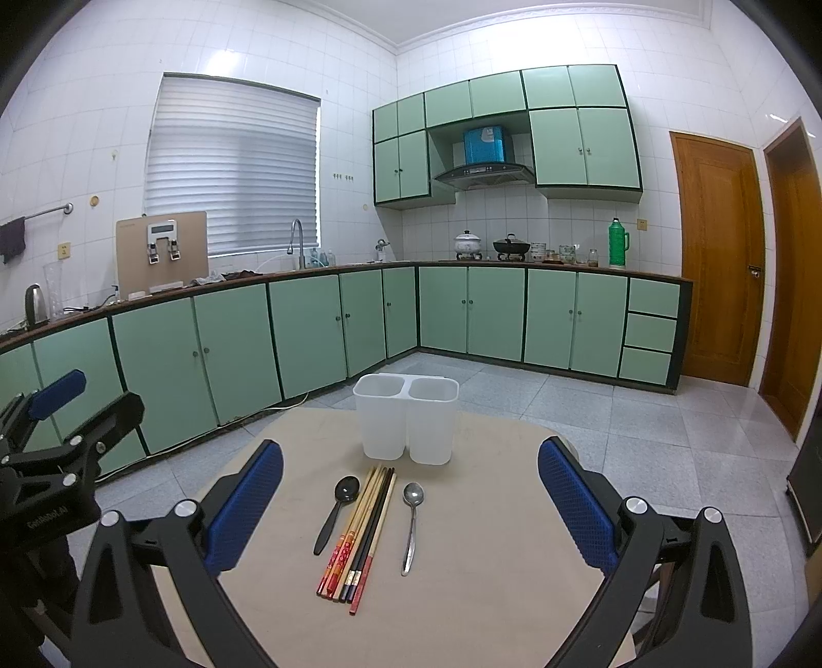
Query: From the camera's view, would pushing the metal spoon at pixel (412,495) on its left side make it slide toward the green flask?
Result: yes
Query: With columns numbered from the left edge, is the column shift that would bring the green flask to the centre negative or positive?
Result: negative
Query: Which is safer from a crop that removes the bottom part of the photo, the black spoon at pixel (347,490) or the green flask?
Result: the green flask
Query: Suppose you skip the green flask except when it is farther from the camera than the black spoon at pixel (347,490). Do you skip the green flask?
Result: no
